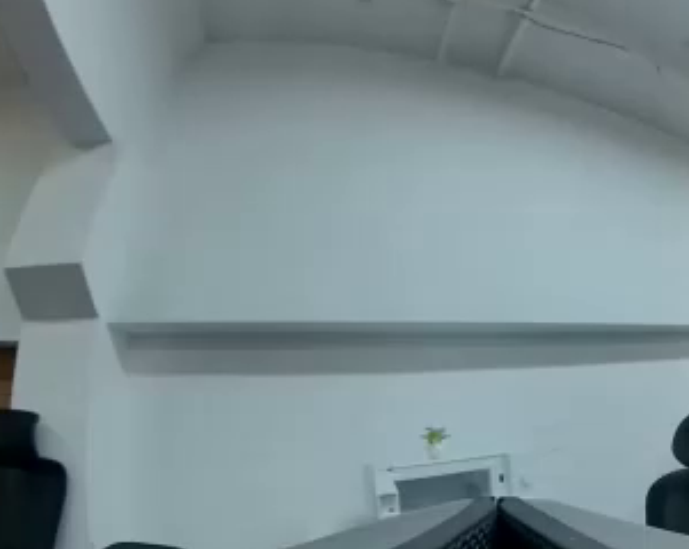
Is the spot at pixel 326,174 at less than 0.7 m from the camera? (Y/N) N
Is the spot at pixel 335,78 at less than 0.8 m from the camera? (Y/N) N
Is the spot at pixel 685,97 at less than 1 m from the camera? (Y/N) N
